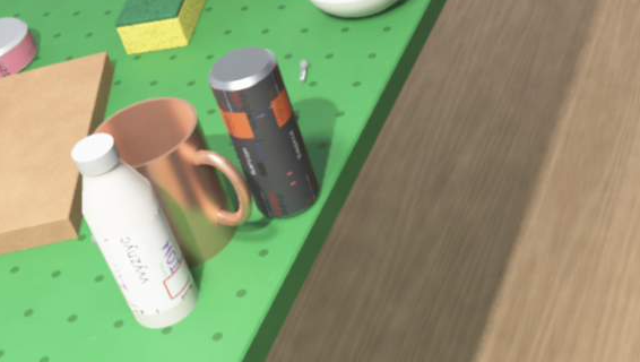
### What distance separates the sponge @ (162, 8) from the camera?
45.6 inches, roughly.

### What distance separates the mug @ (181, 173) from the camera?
33.5 inches, roughly.

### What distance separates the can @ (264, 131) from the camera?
33.8 inches, roughly.

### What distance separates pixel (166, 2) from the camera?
45.9 inches, roughly.

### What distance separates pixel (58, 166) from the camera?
39.9 inches, roughly.

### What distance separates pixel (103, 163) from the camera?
30.5 inches, roughly.

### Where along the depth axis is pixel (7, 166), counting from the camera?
Around 40.8 inches.

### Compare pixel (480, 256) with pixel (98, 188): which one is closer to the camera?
pixel (98, 188)

